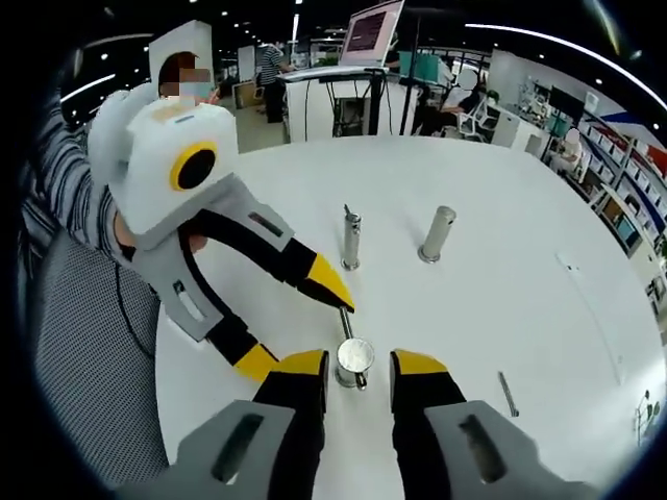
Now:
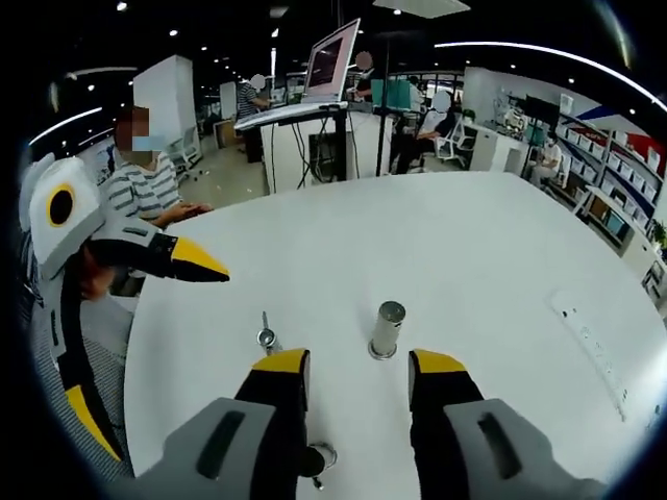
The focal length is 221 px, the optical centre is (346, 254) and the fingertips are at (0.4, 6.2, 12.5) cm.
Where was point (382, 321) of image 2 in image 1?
[437, 219]
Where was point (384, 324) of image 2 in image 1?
[438, 222]
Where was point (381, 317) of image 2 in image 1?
[437, 215]
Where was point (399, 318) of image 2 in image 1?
[452, 216]
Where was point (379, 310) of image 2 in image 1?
[437, 211]
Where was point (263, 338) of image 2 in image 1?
[351, 218]
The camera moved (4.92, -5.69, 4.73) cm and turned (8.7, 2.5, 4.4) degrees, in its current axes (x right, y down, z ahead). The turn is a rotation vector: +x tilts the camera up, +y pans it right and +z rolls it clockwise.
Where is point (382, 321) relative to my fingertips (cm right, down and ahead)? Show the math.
Match in image 1: (437, 219)
Lens distortion: too large to triangulate
Estimated depth ≈ 15.2 cm
Right of the camera ≈ 2.6 cm
Down from the camera ≈ 4.8 cm
Offset = (right, down, depth) - fingertips = (2.6, 4.8, 15.2) - (0.4, 6.2, 12.5) = (2.2, -1.4, 2.7) cm
Between the fingers? no
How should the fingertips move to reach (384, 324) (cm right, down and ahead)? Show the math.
Match in image 1: (438, 222)
Lens distortion: too large to triangulate
Estimated depth ≈ 15.2 cm
Right of the camera ≈ 2.7 cm
Down from the camera ≈ 5.0 cm
Offset = (right, down, depth) - fingertips = (2.7, 5.0, 15.2) - (0.4, 6.2, 12.5) = (2.3, -1.2, 2.7) cm
Between the fingers? no
